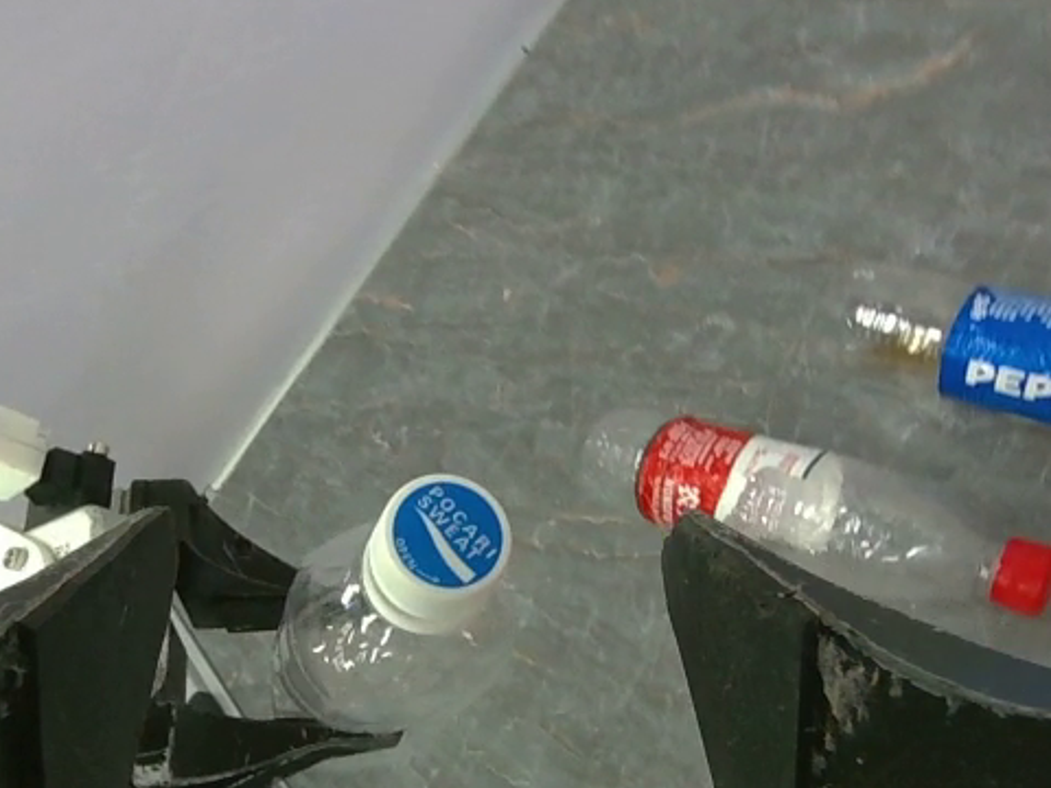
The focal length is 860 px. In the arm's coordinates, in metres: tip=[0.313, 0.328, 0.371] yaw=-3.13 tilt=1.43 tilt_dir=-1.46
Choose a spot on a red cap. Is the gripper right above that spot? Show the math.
Red cap: pixel (1030, 563)
Where the gripper would land: (853, 768)
Error right in the image ≈ 0.096 m
Error up in the image ≈ 0.067 m
Image right, in the arm's axes = (cos(yaw), sin(yaw)) = (cos(-3.13), sin(-3.13)) = (-1.000, -0.012)
Image up, in the arm's axes = (-sin(yaw), cos(yaw)) = (0.012, -1.000)
Move = error right * image right + error up * image up = 0.096 * (-1.000, -0.012) + 0.067 * (0.012, -1.000) = (-0.095, -0.068) m
Goal = tip + move = (0.313, 0.328) + (-0.095, -0.068) = (0.218, 0.260) m
Length of the move = sqrt((-0.095)^2 + (-0.068)^2) = 0.117 m
Lined up (within 0.02 m)? 0.117 >= 0.02, so no
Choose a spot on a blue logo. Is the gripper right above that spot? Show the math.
Blue logo: pixel (445, 526)
Where the gripper would land: (853, 768)
Error right in the image ≈ -0.015 m
Error up in the image ≈ 0.016 m
Image right, in the arm's axes = (cos(yaw), sin(yaw)) = (cos(-3.13), sin(-3.13)) = (-1.000, -0.012)
Image up, in the arm's axes = (-sin(yaw), cos(yaw)) = (0.012, -1.000)
Move = error right * image right + error up * image up = -0.015 * (-1.000, -0.012) + 0.016 * (0.012, -1.000) = (0.015, -0.016) m
Goal = tip + move = (0.313, 0.328) + (0.015, -0.016) = (0.328, 0.312) m
Length of the move = sqrt(0.015^2 + (-0.016)^2) = 0.022 m
Lined up (within 0.02 m)? 0.022 >= 0.02, so no
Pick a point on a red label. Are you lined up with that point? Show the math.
Red label: pixel (688, 460)
Where the gripper would land: (853, 768)
Error right in the image ≈ -0.033 m
Error up in the image ≈ 0.147 m
Image right, in the arm's axes = (cos(yaw), sin(yaw)) = (cos(-3.13), sin(-3.13)) = (-1.000, -0.012)
Image up, in the arm's axes = (-sin(yaw), cos(yaw)) = (0.012, -1.000)
Move = error right * image right + error up * image up = -0.033 * (-1.000, -0.012) + 0.147 * (0.012, -1.000) = (0.035, -0.147) m
Goal = tip + move = (0.313, 0.328) + (0.035, -0.147) = (0.348, 0.181) m
Length of the move = sqrt(0.035^2 + (-0.147)^2) = 0.151 m
Lined up (within 0.02 m)? 0.151 >= 0.02, so no
